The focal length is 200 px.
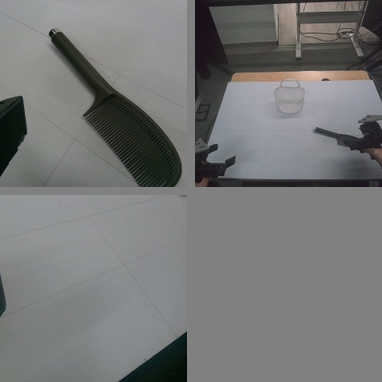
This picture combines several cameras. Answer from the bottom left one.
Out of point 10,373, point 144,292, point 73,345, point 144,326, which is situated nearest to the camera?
point 10,373

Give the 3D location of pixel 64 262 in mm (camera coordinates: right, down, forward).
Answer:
(-35, -32, 238)

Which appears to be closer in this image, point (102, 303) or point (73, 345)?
point (73, 345)

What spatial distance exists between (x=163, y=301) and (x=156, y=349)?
6.0 cm

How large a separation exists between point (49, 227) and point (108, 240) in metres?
0.082

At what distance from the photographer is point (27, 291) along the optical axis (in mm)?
209

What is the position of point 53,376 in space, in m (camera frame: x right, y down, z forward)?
(-0.036, 0.079, 0.176)

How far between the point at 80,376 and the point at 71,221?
0.651ft

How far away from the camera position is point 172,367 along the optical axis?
0.207 metres

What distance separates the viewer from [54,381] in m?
0.174

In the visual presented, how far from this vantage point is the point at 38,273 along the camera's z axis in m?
0.222

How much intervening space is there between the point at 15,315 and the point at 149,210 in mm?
264

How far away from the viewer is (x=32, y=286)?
0.212m

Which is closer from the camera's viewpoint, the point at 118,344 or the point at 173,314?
the point at 118,344

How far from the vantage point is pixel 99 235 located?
27.3 centimetres

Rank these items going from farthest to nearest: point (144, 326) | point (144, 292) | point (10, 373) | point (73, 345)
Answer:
1. point (144, 292)
2. point (144, 326)
3. point (73, 345)
4. point (10, 373)

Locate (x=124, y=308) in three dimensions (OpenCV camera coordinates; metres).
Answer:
(0.035, 0.023, 0.227)

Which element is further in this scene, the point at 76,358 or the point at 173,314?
the point at 173,314

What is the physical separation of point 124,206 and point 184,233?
0.345 feet

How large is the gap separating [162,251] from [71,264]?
0.448 feet

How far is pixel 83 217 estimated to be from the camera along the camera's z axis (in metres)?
0.282

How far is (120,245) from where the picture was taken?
273mm

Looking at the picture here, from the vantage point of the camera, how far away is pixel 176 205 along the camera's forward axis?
34.9cm
